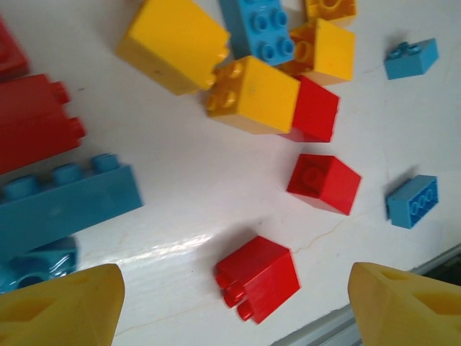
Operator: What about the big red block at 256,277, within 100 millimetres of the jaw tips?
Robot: yep
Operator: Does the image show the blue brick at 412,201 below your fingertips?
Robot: nope
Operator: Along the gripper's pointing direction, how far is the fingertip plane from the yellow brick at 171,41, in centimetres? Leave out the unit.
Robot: 7
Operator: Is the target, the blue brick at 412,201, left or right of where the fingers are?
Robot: right
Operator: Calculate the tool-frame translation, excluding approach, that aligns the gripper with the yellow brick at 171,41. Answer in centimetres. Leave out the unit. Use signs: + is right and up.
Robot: [-3, 7]
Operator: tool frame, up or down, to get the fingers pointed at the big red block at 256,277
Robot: down
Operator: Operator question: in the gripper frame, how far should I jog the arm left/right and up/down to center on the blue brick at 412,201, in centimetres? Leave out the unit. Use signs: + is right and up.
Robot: [18, -8]
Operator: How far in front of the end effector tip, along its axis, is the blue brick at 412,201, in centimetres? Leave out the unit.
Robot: 17
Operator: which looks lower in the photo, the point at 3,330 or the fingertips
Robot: the point at 3,330
